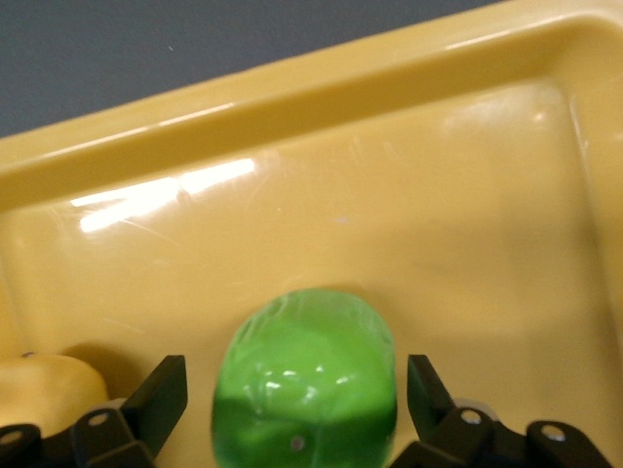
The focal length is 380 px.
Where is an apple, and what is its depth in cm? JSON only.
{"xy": [307, 374], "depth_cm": 11.9}
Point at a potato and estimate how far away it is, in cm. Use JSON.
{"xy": [44, 390], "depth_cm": 14.1}
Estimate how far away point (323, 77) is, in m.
0.15
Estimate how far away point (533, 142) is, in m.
0.16
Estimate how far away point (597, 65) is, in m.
0.15
